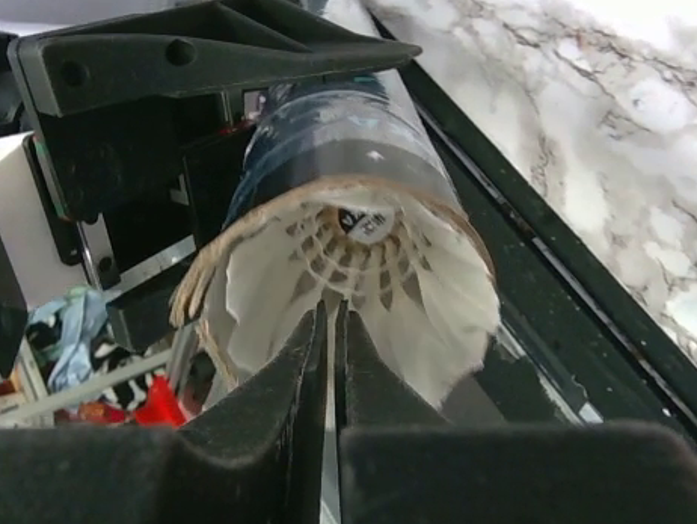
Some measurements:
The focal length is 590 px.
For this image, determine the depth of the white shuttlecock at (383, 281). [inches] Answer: 6.4in
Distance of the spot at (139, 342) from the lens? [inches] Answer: 8.7in
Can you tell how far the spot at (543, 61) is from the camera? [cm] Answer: 35.6cm
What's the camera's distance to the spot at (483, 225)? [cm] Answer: 43.6cm
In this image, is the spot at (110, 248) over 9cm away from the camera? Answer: yes
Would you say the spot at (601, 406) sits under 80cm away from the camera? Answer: yes
